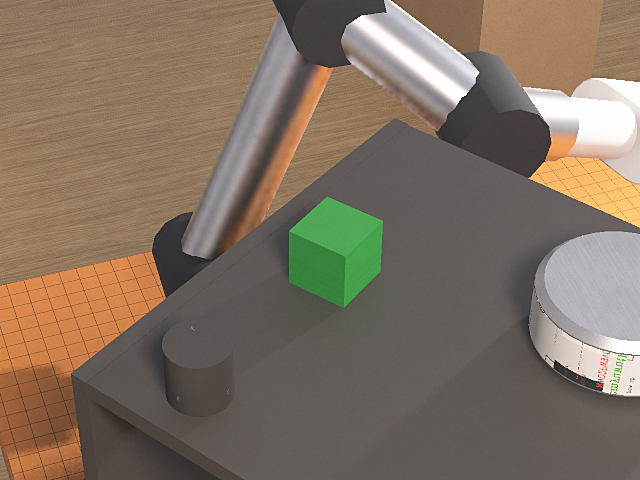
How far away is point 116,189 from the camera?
2830mm

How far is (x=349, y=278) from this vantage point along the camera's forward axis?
716 millimetres

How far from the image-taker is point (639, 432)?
26.10 inches

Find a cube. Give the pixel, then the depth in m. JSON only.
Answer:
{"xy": [335, 251], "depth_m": 0.705}

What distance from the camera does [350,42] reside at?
3.343 ft

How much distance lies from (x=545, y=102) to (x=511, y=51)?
5.632ft

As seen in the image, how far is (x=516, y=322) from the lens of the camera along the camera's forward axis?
717 millimetres

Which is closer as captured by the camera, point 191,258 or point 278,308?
point 278,308

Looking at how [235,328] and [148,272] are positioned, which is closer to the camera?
[235,328]

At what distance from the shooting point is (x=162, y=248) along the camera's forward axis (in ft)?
3.823

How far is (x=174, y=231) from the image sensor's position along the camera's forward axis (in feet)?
3.821

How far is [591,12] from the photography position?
2.742 meters

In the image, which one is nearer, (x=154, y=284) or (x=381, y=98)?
(x=154, y=284)

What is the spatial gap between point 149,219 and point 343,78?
0.603m

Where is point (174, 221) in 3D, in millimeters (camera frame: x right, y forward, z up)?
(-115, 1172, 15)

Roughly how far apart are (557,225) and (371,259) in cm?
11.0

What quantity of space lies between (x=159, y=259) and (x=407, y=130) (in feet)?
1.251

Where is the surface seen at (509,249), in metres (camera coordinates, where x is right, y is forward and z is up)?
(0.097, 0.759, -0.005)
